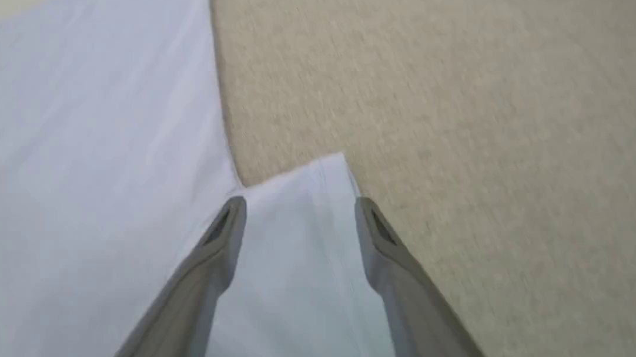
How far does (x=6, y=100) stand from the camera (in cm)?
23.7

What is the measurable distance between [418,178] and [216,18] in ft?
0.704

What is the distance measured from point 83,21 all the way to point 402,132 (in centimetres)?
34.2

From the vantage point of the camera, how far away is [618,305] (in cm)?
13.3

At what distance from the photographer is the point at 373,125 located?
0.174m

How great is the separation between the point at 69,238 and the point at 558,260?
27.7 centimetres

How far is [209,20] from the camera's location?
0.239 m

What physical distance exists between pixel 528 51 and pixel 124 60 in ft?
0.992

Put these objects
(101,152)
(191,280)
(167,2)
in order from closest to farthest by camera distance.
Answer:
(191,280), (101,152), (167,2)

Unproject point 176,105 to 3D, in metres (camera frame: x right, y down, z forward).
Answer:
(-0.102, -0.053, 0.201)

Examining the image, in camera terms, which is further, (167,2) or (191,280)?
(167,2)

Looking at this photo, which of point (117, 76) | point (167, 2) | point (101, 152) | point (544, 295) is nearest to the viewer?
point (544, 295)

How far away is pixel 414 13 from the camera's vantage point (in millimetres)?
212

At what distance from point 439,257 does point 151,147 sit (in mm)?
187

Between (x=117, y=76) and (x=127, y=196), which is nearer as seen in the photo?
(x=127, y=196)

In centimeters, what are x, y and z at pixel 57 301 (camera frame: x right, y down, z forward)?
(-16.0, 7.6, 16.7)

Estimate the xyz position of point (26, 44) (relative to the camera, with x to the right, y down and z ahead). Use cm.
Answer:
(-31.6, -14.6, 28.0)

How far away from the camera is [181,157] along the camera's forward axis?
0.182 meters

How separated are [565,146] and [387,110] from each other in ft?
0.315

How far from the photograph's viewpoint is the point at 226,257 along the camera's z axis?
0.085 m

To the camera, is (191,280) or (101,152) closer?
(191,280)

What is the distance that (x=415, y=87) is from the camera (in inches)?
7.20

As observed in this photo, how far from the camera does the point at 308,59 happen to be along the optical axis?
203mm
